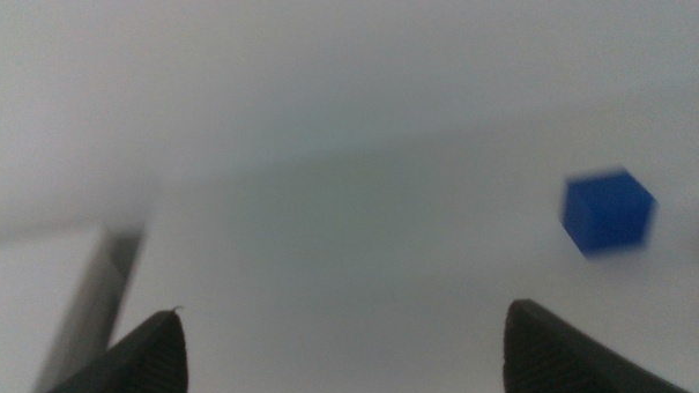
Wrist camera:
the blue cube forward separation from the gripper tips along the approach axis: 254 millimeters
the blue cube lateral offset from jaws: right by 200 millimeters
